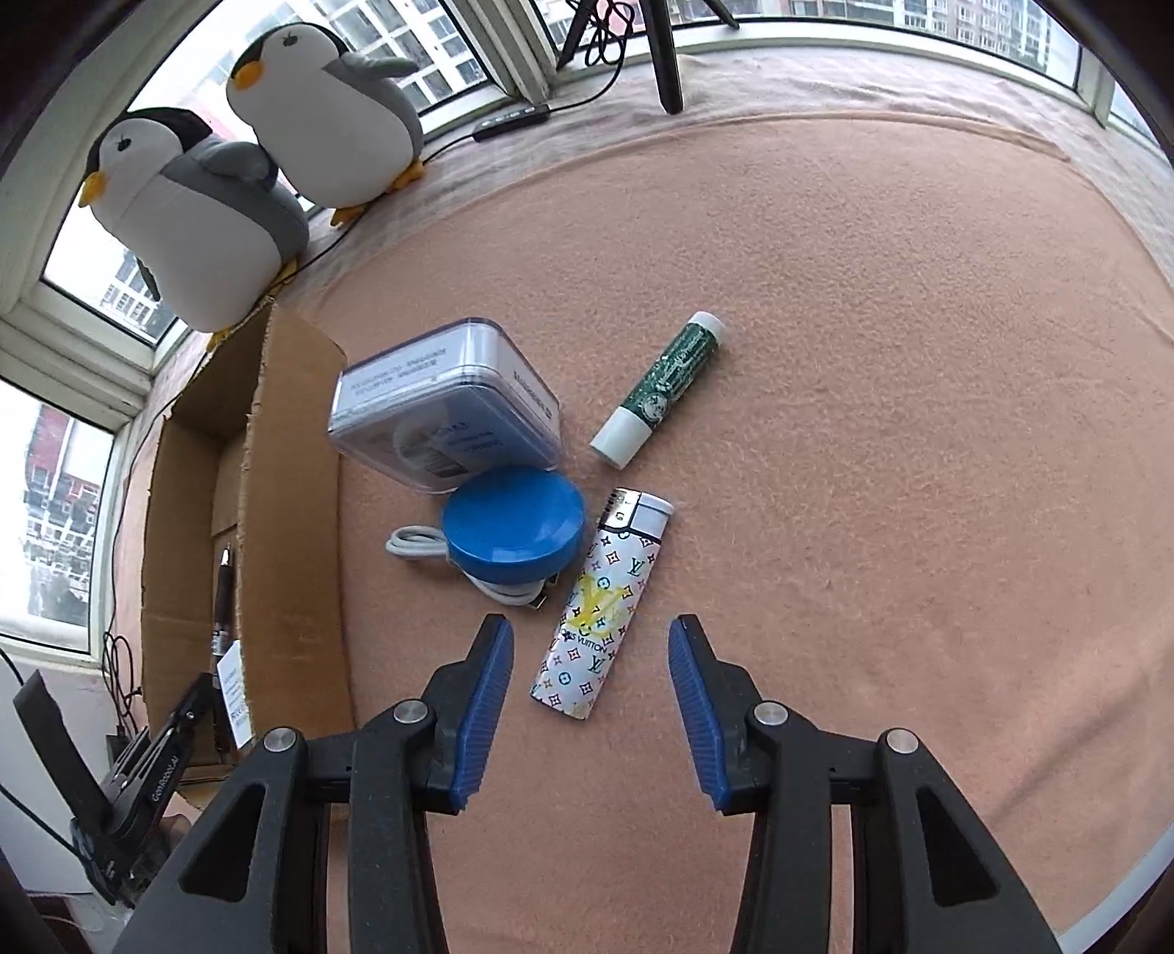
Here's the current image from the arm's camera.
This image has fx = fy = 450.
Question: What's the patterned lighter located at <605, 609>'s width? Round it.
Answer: 2 cm

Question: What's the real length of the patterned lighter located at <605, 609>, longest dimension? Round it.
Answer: 8 cm

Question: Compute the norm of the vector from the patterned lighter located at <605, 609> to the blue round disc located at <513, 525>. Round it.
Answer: 4 cm

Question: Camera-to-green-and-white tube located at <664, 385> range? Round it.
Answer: 16 cm

